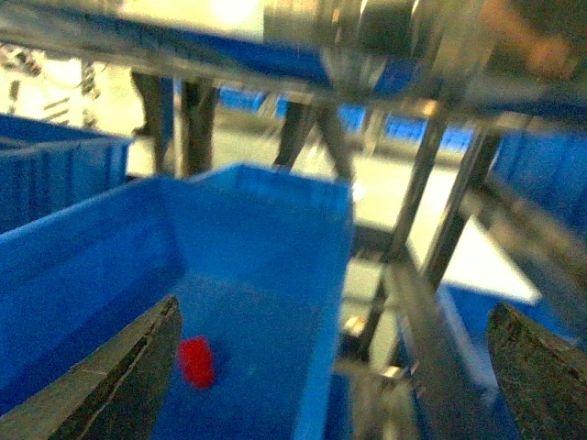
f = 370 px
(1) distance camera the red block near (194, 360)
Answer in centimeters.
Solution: ~42.7 centimeters.
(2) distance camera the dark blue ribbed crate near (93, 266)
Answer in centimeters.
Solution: ~46.9 centimeters.
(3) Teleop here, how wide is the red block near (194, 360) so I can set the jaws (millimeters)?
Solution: ~42 millimeters.
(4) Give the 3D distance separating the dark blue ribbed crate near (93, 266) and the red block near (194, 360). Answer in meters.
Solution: ~0.183 meters.
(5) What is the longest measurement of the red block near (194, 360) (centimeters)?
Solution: ~5.9 centimeters.
